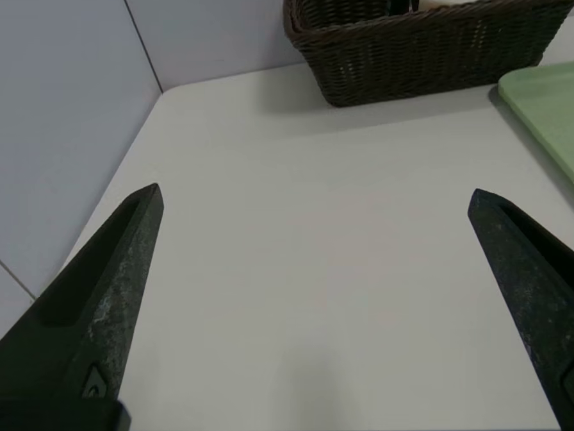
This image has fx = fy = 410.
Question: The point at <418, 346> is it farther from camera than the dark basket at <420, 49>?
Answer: no

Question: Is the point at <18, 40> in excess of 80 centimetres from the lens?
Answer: no

